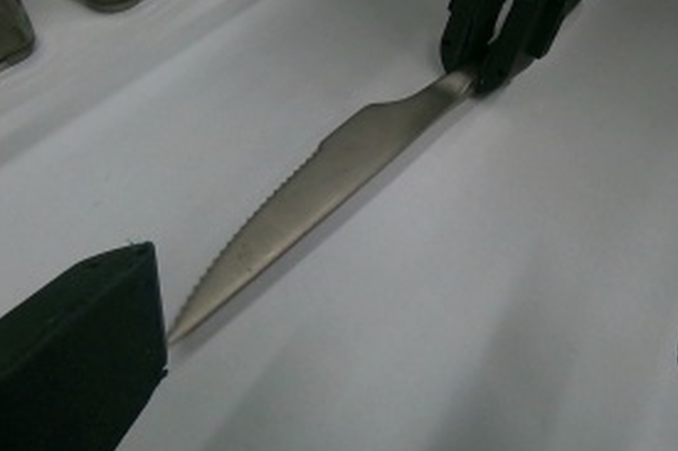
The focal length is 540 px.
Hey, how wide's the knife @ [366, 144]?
0.6 inches
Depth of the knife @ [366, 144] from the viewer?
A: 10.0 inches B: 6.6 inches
B: 6.6 inches
